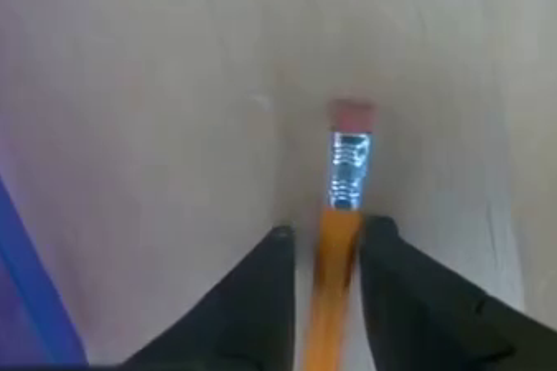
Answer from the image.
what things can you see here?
a pencil, two dark gripper fingers, something blue
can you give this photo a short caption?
orange pencil between gripper fingers
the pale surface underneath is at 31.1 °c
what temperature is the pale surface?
31.1 °c
How far would the fingers have to move in a straight line to touch the orange pencil @ (327,305)? Give it in inches.
0.5 inches
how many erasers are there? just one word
one
